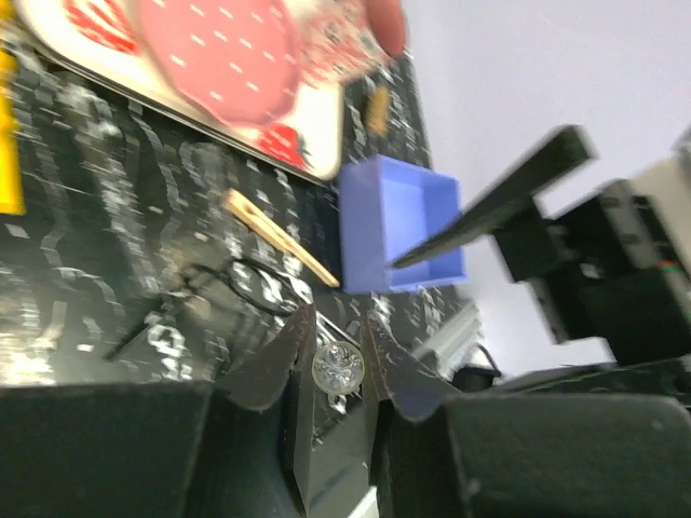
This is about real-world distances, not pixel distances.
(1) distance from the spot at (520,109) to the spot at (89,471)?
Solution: 81.7 centimeters.
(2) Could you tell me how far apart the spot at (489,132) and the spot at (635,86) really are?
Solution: 22.4 centimeters.
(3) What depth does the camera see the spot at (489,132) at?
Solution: 76.6 centimeters.
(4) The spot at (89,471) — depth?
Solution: 3.0 centimeters.
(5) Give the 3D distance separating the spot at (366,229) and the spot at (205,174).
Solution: 20.1 centimeters.
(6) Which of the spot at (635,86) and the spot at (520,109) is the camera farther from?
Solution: The spot at (520,109).
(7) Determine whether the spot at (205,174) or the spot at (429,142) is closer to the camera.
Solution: The spot at (205,174).
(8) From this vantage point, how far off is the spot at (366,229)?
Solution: 52.2 centimeters.
